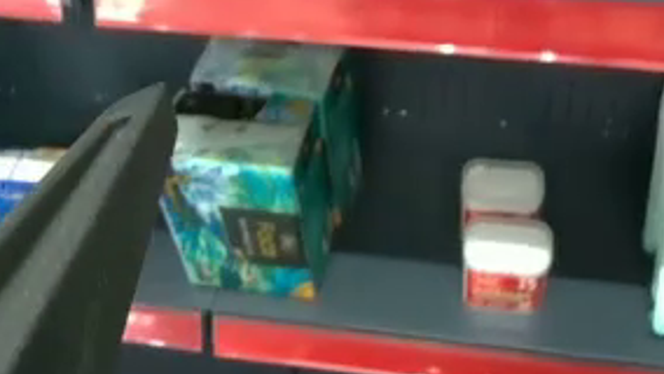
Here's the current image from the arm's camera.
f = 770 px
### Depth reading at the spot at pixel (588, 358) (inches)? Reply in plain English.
The camera sees the spot at pixel (588, 358) at a depth of 28.8 in.

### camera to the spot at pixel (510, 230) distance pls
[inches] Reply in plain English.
The z-distance from the camera to the spot at pixel (510, 230) is 29.3 in.

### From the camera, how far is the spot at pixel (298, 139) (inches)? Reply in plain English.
The camera is separated from the spot at pixel (298, 139) by 27.6 in.

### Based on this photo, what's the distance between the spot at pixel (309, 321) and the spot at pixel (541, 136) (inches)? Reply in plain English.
The estimated distance from the spot at pixel (541, 136) to the spot at pixel (309, 321) is 13.6 in.

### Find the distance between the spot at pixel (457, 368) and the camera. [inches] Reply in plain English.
The z-distance from the camera to the spot at pixel (457, 368) is 30.5 in.

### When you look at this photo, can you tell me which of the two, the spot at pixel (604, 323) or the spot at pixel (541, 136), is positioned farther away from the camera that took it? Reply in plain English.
Out of the spot at pixel (604, 323) and the spot at pixel (541, 136), the one further from the camera is the spot at pixel (541, 136).

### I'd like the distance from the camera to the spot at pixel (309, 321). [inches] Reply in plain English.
From the viewpoint of this photo, the spot at pixel (309, 321) is 31.7 in away.

